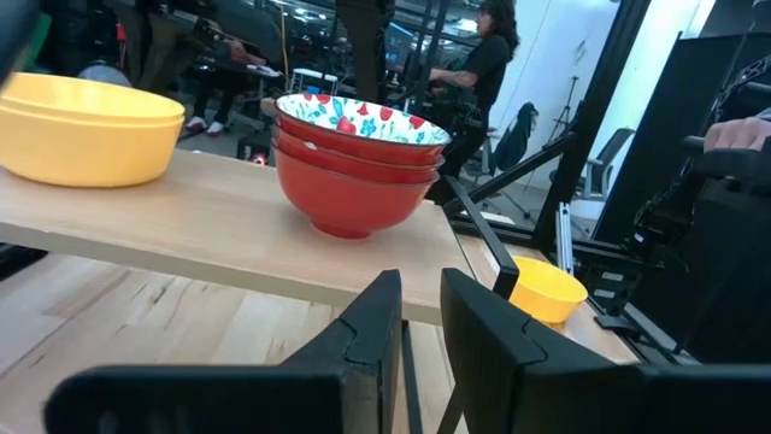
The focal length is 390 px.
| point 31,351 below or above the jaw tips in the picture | below |
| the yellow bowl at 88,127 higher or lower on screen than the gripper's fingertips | higher |
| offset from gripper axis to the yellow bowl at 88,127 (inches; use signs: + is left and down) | [+8, -1] |
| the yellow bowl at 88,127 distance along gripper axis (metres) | 0.15 |
